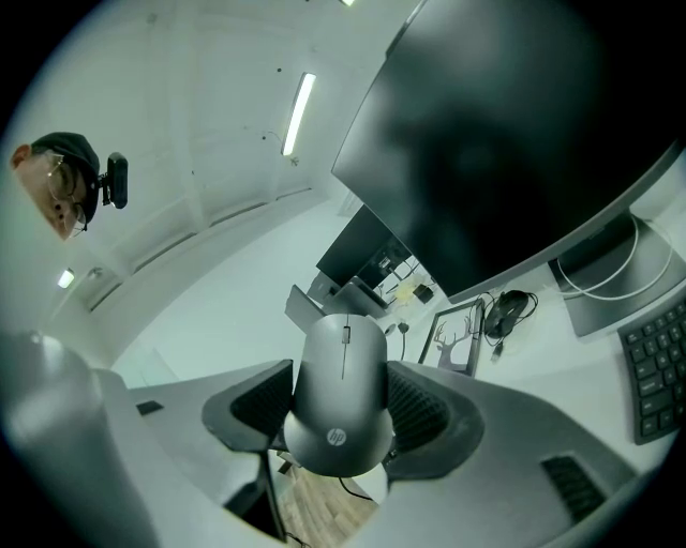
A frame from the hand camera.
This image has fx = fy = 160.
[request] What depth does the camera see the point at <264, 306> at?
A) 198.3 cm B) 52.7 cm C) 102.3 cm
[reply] A
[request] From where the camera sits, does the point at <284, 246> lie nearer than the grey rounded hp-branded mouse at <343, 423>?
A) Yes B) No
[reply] B
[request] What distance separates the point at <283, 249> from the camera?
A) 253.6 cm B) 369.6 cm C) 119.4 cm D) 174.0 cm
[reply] A
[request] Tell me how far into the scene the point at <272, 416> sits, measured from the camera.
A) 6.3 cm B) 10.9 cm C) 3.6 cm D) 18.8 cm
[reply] A
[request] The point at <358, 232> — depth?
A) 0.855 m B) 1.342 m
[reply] A
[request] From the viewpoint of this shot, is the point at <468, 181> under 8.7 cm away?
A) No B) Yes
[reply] A
